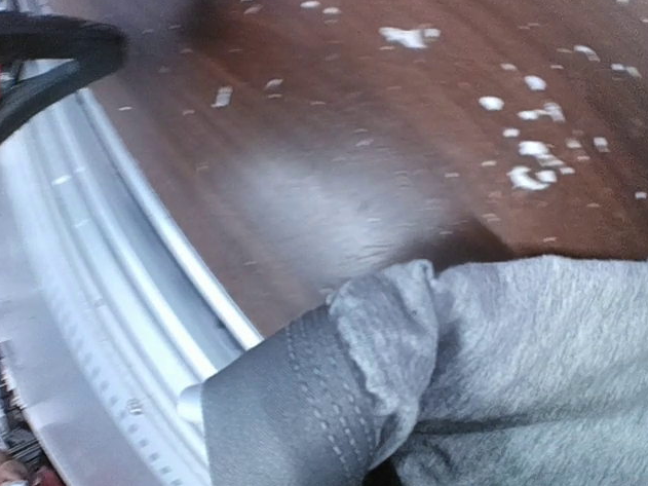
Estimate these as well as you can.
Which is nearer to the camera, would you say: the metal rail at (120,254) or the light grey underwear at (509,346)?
The light grey underwear is nearer the lens.

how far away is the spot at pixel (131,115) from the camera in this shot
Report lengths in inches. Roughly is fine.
The camera is 5in from the spot at pixel (131,115).

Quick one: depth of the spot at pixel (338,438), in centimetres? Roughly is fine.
Roughly 6cm.

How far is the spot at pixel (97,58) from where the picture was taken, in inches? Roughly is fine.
It's roughly 3in from the lens.

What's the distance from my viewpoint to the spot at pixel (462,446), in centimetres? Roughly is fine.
Its depth is about 7cm.

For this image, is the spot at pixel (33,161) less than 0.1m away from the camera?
no

